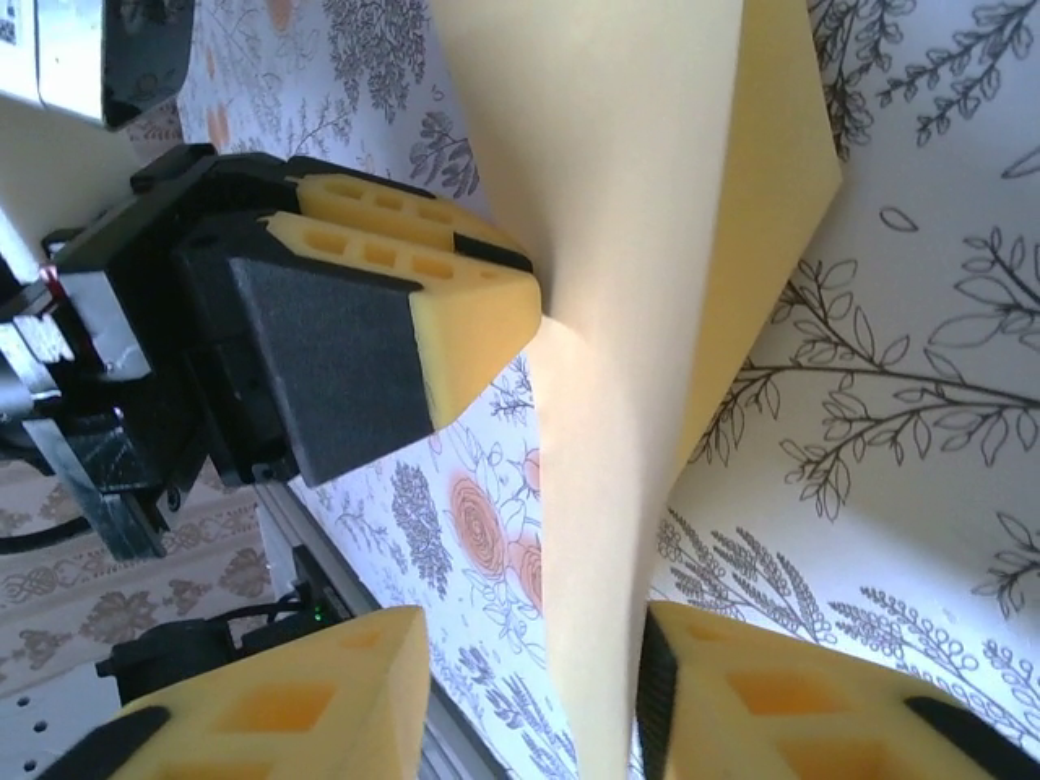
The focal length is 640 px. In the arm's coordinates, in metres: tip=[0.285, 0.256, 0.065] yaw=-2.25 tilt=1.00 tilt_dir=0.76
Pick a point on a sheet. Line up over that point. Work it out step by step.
Sheet: pixel (850, 512)
Where the gripper would land: (765, 521)
Error right in the picture ≈ 0.015 m
Error up in the picture ≈ 0.010 m
Picture right, in the arm's axes = (cos(yaw), sin(yaw)) = (cos(-2.25), sin(-2.25)) = (-0.628, -0.778)
Picture up, in the arm's axes = (-sin(yaw), cos(yaw)) = (0.778, -0.628)
Move = error right × picture right + error up × picture up = 0.015 × (-0.628, -0.778) + 0.010 × (0.778, -0.628) = (-0.002, -0.018) m
New position = tip + move = (0.285, 0.256) + (-0.002, -0.018) = (0.283, 0.238) m
Distance to move = √((-0.002)² + (-0.018)²) = 0.018 m
Lined up to begin with (within 0.02 m)? 0.018 < 0.02, so yes
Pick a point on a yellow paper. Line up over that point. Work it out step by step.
Yellow paper: pixel (605, 121)
Where the gripper would land: (765, 521)
Error right in the picture ≈ -0.045 m
Error up in the picture ≈ 0.074 m
Picture right, in the arm's axes = (cos(yaw), sin(yaw)) = (cos(-2.25), sin(-2.25)) = (-0.628, -0.778)
Picture up, in the arm's axes = (-sin(yaw), cos(yaw)) = (0.778, -0.628)
Move = error right × picture right + error up × picture up = -0.045 × (-0.628, -0.778) + 0.074 × (0.778, -0.628) = (0.086, -0.011) m
New position = tip + move = (0.285, 0.256) + (0.086, -0.011) = (0.371, 0.245) m
Distance to move = √(0.086² + (-0.011)²) = 0.087 m
Lined up to begin with (within 0.02 m)? 0.087 ≥ 0.02, so no
